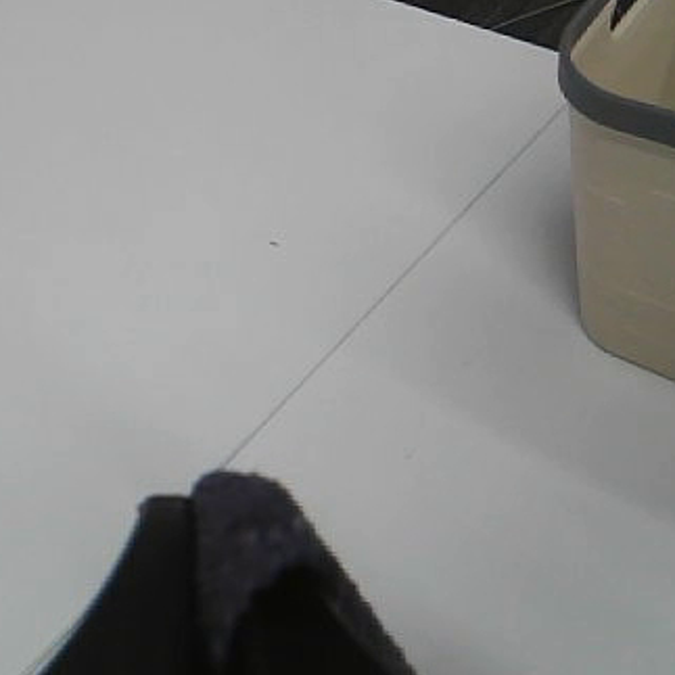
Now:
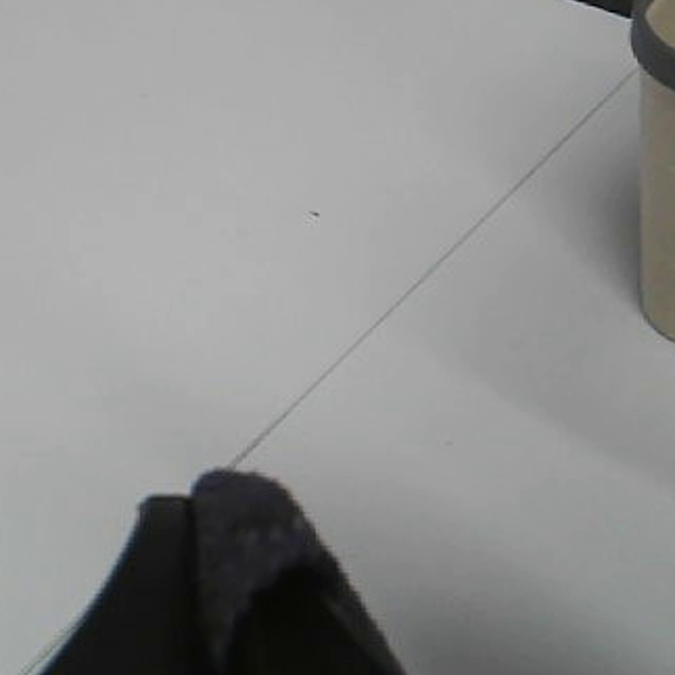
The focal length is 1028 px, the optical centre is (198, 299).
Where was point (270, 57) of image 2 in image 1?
[227, 96]
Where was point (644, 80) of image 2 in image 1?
[572, 114]
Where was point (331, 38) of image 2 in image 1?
[284, 77]
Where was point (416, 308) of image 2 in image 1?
[374, 330]
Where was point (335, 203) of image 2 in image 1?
[293, 234]
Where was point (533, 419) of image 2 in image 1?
[486, 431]
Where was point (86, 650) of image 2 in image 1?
on the gripper
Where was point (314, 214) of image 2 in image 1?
[274, 244]
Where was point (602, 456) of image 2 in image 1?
[551, 464]
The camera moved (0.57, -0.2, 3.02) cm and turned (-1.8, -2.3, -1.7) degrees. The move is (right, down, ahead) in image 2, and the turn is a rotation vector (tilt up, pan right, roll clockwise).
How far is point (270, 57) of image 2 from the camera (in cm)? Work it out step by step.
In image 1: (227, 96)
Lens distortion: small
With the camera's turn undone = (227, 96) rotated by (1.8, 2.3, 1.7) degrees = (275, 63)
Parallax in y = 63 - 57 = 6 px, too small to triangulate
Depth ≈ 81.6 cm
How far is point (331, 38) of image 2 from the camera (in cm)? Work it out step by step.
In image 1: (284, 77)
Lens distortion: small
With the camera's turn undone = (284, 77) rotated by (1.8, 2.3, 1.7) degrees = (334, 45)
Parallax in y = 45 - 38 = 7 px, too small to triangulate
Depth ≈ 81.2 cm
